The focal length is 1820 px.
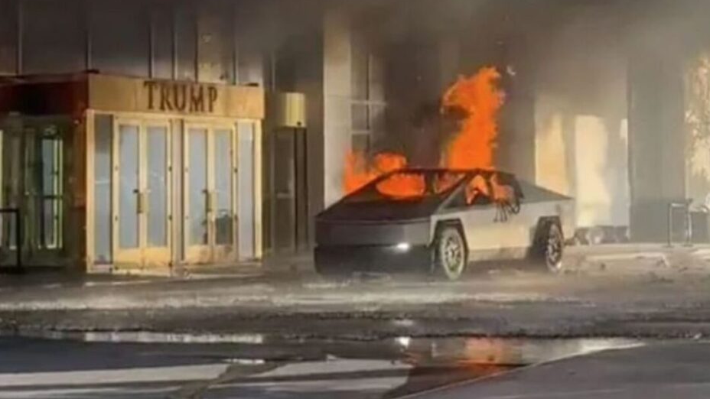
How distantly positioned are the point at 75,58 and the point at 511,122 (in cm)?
1153

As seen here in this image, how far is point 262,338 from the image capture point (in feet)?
47.9

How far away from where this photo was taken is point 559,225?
2512 centimetres

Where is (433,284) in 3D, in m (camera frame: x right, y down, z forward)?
(0.95, 1.04, 22.09)

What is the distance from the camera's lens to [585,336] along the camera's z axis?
1439cm

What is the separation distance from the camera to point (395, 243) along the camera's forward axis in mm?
22523

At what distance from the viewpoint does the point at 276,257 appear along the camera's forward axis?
105 feet

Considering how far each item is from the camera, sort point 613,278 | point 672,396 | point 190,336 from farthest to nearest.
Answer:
1. point 613,278
2. point 190,336
3. point 672,396

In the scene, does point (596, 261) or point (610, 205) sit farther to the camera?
point (610, 205)

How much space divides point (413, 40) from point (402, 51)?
455mm

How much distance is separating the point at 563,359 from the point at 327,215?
10.7m

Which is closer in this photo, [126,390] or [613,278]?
[126,390]

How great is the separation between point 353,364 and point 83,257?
49.5 ft

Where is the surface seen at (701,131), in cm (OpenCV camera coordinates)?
(863, -168, 4528)

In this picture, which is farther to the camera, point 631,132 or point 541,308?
point 631,132

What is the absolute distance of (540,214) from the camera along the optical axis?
24.7 m

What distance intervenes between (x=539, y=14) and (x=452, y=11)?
66.0 inches

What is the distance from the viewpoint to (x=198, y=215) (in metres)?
29.7

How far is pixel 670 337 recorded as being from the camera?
14.2 metres

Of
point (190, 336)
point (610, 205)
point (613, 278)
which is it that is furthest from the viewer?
point (610, 205)

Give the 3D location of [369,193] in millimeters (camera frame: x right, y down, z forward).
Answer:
(193, -84, 23549)

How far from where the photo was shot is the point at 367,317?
16490 mm

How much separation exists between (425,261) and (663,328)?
7.86m
